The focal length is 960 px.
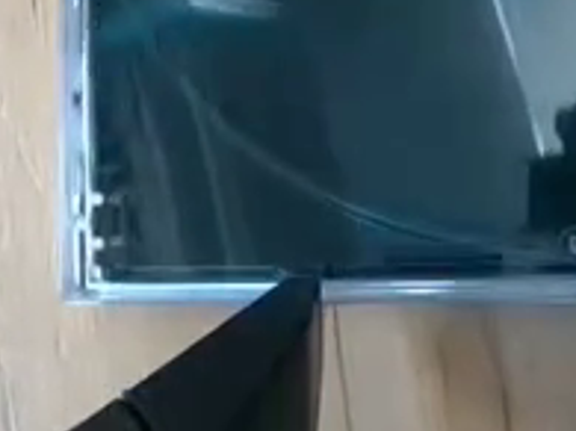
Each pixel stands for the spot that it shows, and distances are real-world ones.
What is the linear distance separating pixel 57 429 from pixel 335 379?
0.110ft

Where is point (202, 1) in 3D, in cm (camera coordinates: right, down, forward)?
(-1.0, -2.6, 11.9)

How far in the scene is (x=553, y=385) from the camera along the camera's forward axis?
9.8 centimetres

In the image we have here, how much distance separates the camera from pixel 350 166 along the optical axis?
0.112m

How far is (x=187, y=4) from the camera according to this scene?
4.71 inches

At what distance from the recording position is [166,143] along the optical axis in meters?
0.118

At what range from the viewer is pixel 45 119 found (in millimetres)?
121

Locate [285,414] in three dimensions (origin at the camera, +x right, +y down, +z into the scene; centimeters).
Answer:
(0.0, 1.7, 8.5)

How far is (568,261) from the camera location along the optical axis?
0.335 ft

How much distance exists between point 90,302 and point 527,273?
5.0cm

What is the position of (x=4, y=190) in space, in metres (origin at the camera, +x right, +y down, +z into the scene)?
(-0.033, -0.003, 0.120)

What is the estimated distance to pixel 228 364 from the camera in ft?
0.276

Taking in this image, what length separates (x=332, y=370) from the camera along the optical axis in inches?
4.13

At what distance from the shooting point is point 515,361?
0.328ft
